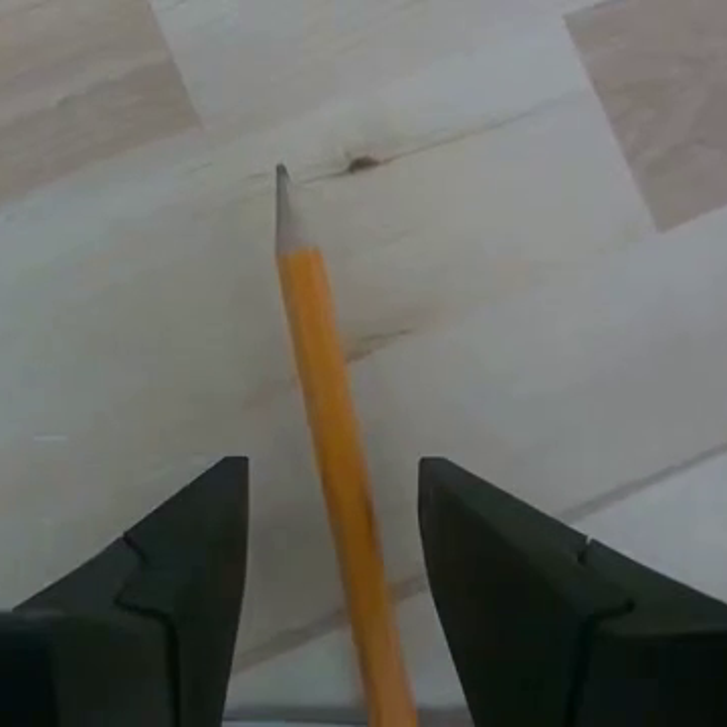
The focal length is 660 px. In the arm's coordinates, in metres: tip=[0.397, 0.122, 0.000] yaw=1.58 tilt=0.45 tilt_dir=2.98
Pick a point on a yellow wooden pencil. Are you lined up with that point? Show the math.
Yellow wooden pencil: at (316, 394)
Where the gripper would land: (329, 474)
Gap right in the image: about -0.002 m
Gap up in the image: about 0.014 m
Image right, in the arm's axes = (cos(yaw), sin(yaw)) = (cos(1.58), sin(1.58)) = (-0.009, 1.000)
Image up, in the arm's axes = (-sin(yaw), cos(yaw)) = (-1.000, -0.009)
Move = gap right * image right + gap up * image up = -0.002 * (-0.009, 1.000) + 0.014 * (-1.000, -0.009) = (-0.014, -0.002) m
Target = tip + move = (0.397, 0.122) + (-0.014, -0.002) = (0.383, 0.120) m
Length of the move = sqrt((-0.014)^2 + (-0.002)^2) = 0.014 m
Lined up (within 0.02 m)? 0.014 < 0.02, so yes
